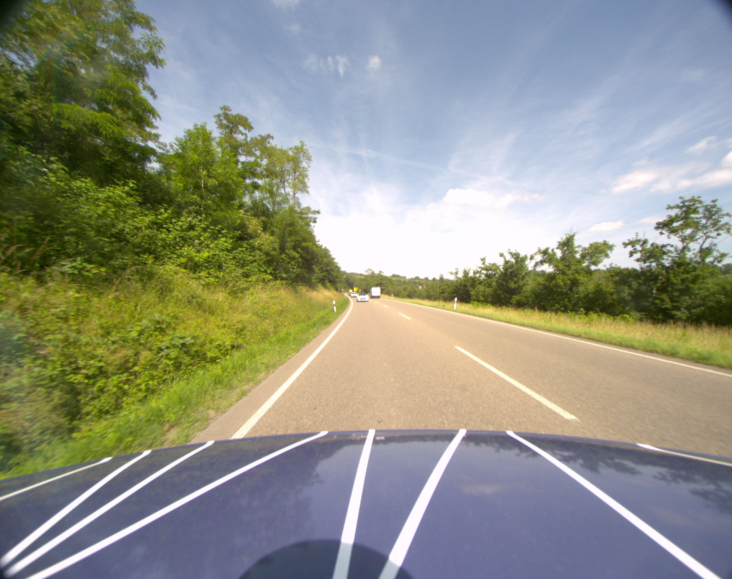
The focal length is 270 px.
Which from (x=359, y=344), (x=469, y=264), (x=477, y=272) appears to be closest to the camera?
(x=359, y=344)

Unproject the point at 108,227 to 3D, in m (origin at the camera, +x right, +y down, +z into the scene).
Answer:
(-7.49, -1.81, 8.07)

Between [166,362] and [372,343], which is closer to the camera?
[166,362]

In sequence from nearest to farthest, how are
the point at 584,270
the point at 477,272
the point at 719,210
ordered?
the point at 719,210 < the point at 584,270 < the point at 477,272

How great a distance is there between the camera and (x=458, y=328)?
1167 centimetres

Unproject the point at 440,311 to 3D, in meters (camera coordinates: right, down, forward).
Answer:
(6.01, 1.78, 21.47)

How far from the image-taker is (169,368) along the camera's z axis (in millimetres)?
5158

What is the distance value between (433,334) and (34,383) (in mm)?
9425

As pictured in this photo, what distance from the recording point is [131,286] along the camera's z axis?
240 inches

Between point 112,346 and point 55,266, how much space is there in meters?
2.44

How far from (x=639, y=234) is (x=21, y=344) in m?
31.1

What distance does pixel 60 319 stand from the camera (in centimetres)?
453

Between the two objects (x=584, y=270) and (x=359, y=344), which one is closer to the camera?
(x=359, y=344)

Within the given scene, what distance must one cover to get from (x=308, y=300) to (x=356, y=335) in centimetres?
1250

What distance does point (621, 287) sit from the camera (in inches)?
986

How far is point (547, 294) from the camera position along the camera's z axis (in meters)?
29.6

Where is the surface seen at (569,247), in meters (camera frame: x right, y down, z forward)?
(21.54, -4.35, 27.99)

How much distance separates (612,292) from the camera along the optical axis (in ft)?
78.7

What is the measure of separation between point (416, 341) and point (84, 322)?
7.88 metres

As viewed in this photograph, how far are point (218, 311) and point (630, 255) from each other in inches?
1094

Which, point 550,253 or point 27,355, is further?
point 550,253

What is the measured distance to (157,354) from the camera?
5.34m

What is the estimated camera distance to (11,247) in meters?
5.26
